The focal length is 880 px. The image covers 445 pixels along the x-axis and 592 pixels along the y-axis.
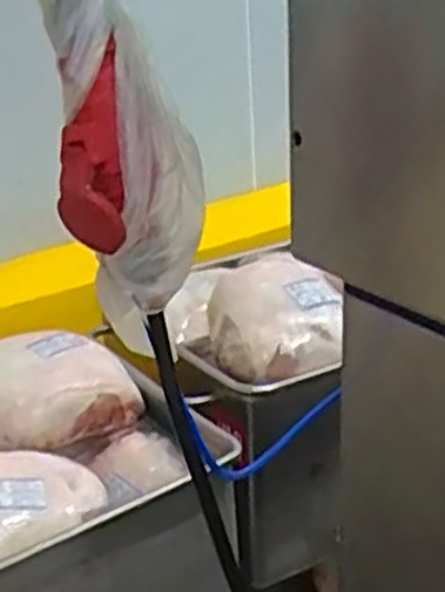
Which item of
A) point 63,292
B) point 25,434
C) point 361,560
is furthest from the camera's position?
point 63,292

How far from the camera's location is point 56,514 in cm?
129.5

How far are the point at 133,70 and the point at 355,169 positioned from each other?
234mm

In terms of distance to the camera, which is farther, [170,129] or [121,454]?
[121,454]

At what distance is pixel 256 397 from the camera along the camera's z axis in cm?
159.6

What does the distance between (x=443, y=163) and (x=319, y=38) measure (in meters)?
0.20

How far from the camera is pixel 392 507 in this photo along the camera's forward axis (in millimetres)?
1070

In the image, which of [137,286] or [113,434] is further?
[113,434]

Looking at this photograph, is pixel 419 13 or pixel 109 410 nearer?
pixel 419 13

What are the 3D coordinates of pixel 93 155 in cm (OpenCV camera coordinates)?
(-9.1, -9.7, 62.4)

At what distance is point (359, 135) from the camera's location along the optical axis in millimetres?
758

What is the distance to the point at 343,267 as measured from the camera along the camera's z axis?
839 millimetres

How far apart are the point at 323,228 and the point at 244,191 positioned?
1.56 metres

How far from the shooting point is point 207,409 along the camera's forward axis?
170.9 cm

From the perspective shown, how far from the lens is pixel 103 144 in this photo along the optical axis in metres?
0.63

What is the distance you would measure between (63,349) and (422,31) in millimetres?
1049

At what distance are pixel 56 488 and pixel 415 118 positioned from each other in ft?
2.77

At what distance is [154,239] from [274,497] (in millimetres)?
1109

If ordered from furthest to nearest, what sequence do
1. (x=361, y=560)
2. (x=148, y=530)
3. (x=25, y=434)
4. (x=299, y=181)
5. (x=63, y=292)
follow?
(x=63, y=292)
(x=25, y=434)
(x=148, y=530)
(x=361, y=560)
(x=299, y=181)

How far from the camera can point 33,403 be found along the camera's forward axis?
154.4 centimetres

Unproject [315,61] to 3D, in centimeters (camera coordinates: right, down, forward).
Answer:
(6.7, -17.1, 68.6)

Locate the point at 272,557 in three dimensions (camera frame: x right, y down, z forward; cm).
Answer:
(10.4, 53.4, 175.8)

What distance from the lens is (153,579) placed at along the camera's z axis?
140.0 cm
